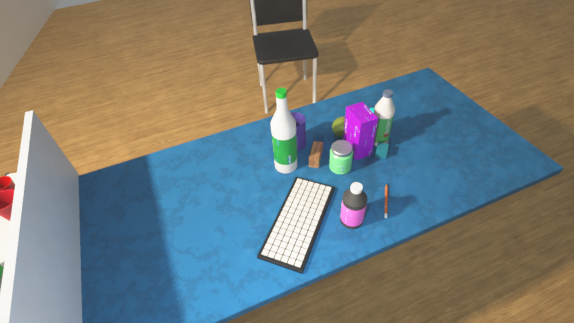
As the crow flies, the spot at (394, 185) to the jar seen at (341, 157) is 19 cm.
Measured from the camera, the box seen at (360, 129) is 109 cm away.
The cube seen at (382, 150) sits 117 cm from the camera.
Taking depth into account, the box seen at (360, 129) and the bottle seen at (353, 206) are 27 cm apart.
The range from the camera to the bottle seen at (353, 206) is 93 cm.
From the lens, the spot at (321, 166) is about 118 cm away.
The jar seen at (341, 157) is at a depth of 109 cm.
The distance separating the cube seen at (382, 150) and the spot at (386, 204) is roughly 20 cm.
